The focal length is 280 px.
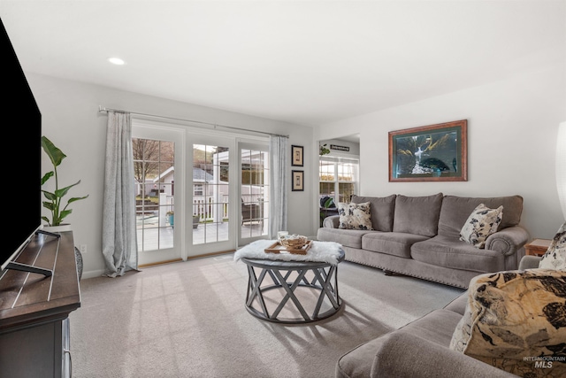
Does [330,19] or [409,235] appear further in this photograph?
[409,235]

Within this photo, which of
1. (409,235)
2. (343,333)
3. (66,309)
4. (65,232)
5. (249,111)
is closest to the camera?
(66,309)

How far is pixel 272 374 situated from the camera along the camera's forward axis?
5.48 feet

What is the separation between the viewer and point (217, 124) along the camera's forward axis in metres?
4.55

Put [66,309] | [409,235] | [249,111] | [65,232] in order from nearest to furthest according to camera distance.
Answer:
[66,309]
[65,232]
[409,235]
[249,111]

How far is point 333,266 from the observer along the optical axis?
233 cm

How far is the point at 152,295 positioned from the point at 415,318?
2.47 meters

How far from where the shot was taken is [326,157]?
22.0 ft

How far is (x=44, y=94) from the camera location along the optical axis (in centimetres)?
321

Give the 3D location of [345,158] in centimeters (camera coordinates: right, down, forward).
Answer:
(154, -77, 705)

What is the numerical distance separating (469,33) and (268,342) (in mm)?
2931

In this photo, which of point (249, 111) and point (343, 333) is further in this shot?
point (249, 111)

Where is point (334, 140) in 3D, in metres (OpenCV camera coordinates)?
(1.23, -1.15, 6.76)

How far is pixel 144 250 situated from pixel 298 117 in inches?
130

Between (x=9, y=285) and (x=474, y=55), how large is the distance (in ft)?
12.3

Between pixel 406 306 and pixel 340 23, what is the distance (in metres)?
2.50

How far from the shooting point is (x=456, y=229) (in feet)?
11.3

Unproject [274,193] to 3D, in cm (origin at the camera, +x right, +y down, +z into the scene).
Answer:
(-15, 8, 518)

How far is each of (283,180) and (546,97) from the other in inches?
145

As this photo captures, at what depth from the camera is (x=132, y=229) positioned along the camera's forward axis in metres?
3.68

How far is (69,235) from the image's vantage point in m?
2.39

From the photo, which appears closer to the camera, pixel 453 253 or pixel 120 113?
pixel 453 253

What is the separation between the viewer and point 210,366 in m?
1.75
